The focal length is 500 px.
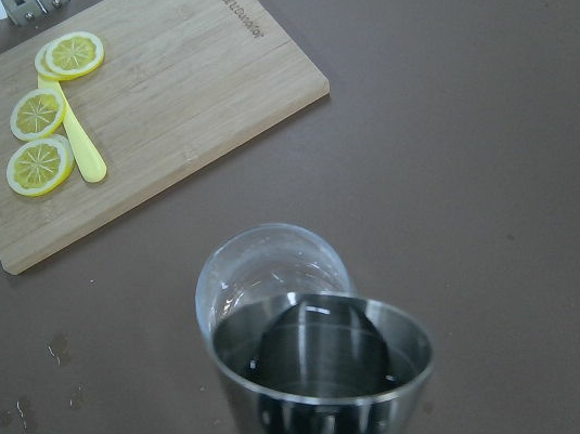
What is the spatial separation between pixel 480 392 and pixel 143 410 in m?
0.247

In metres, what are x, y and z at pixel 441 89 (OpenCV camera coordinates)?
(0.138, -0.117, 0.469)

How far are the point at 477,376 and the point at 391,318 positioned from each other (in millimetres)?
145

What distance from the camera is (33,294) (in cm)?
42.0

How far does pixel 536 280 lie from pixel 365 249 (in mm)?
129

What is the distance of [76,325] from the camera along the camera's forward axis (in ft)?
1.332

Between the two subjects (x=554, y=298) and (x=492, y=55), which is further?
(x=492, y=55)

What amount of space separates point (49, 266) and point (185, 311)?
132mm

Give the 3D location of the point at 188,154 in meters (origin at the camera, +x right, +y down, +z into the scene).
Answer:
(-0.091, -0.056, 0.448)

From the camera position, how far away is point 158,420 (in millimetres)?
369

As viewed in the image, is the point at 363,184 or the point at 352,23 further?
the point at 352,23

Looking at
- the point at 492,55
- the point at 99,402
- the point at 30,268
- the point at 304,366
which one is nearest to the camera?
the point at 304,366

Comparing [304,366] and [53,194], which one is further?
[53,194]

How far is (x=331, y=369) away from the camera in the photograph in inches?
8.62

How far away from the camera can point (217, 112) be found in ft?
1.522

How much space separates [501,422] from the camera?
349mm

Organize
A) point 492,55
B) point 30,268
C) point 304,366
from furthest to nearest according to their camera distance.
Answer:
point 492,55, point 30,268, point 304,366

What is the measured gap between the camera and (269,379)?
0.219 m

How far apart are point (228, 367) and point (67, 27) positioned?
464 millimetres

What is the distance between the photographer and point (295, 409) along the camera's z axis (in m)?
0.180

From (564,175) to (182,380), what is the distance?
1.140 feet

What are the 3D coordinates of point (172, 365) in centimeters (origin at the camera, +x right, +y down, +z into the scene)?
(-9.1, 11.5, 38.6)

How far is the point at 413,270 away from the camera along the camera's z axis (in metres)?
0.400
